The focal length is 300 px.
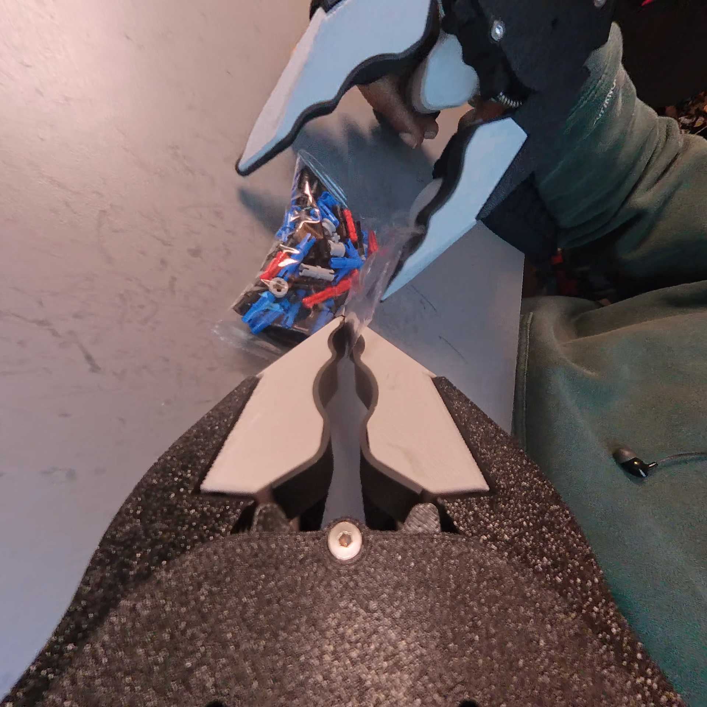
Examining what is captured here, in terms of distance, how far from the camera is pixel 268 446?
7.4 centimetres

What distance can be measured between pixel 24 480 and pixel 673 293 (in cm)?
45.0

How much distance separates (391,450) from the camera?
7.3 centimetres

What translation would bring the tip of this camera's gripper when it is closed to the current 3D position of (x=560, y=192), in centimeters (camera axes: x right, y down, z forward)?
(20.4, -14.5, 13.9)

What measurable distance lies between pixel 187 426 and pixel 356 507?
89 mm

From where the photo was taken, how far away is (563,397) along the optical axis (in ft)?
0.789

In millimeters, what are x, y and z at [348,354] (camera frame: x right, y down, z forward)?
(-2, 0, 128)

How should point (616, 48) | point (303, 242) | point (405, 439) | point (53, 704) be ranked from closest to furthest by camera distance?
point (53, 704) → point (405, 439) → point (303, 242) → point (616, 48)

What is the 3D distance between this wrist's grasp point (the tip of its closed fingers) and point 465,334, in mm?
119

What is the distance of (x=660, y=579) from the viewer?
0.179 metres

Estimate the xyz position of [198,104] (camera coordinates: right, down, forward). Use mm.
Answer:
(-71, -114, 136)

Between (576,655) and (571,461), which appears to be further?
(571,461)

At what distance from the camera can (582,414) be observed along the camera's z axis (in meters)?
0.232

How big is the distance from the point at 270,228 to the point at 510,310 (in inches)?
9.31

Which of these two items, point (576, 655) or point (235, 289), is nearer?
point (576, 655)

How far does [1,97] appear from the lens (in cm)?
9.7

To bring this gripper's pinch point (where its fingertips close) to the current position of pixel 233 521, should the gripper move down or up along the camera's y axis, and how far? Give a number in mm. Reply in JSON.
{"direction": "down", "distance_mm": 47}

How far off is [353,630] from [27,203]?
0.485 feet

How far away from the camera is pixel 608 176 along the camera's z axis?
0.275 m

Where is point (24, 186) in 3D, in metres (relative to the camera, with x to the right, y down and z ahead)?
(-0.107, -0.055, 0.097)

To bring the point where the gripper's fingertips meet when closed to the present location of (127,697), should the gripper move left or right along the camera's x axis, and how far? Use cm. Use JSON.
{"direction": "left", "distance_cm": 2.8}

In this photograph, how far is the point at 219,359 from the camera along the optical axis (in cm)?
12.3

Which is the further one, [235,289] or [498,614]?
[235,289]

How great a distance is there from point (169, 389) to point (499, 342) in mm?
249

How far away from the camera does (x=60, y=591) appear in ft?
0.284

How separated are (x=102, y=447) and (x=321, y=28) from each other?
0.553 feet

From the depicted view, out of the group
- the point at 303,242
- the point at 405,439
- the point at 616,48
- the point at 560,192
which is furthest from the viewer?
the point at 560,192
